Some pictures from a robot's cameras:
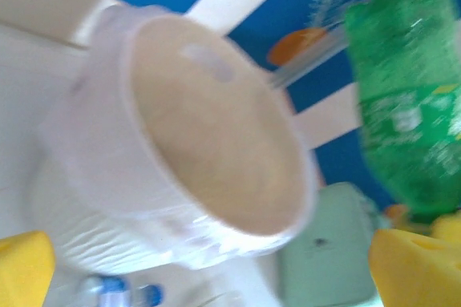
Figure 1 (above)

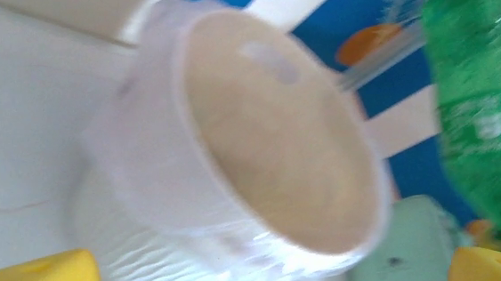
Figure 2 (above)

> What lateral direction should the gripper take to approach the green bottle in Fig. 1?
right
